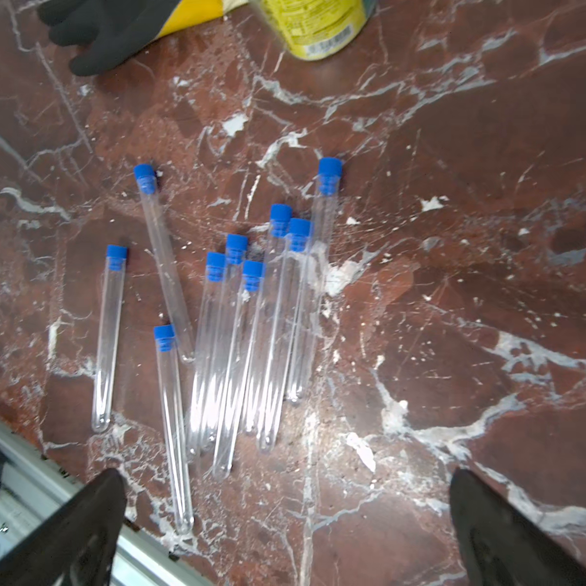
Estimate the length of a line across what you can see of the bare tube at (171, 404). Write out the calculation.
True span ≈ 16.5 cm
Edge pixels: (164, 325), (184, 533)
Span in pixels = √((184 − 164)² + (533 − 325)²) = 209 px
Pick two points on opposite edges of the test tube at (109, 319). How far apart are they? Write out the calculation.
True span ≈ 16.6 cm
Edge pixels: (98, 432), (117, 246)
Span in pixels = √((117 − 98)² + (432 − 246)²) = 187 px
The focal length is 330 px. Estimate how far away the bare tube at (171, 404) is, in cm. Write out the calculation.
Depth = focal length × true span ÷ span in pixels = 330 × 16.5 ÷ 209 = 26.1 cm
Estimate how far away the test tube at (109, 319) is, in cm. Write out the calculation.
Depth = focal length × true span ÷ span in pixels = 330 × 16.6 ÷ 187 = 29.3 cm
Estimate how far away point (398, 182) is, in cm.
21.4
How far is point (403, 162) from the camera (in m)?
0.21
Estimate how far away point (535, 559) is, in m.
0.06
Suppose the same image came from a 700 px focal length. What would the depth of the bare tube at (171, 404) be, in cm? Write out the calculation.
Depth = focal length × true span ÷ span in pixels = 700 × 16.5 ÷ 209 = 55.3 cm
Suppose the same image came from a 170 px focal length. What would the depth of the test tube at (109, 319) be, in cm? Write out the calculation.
Depth = focal length × true span ÷ span in pixels = 170 × 16.6 ÷ 187 = 15.1 cm
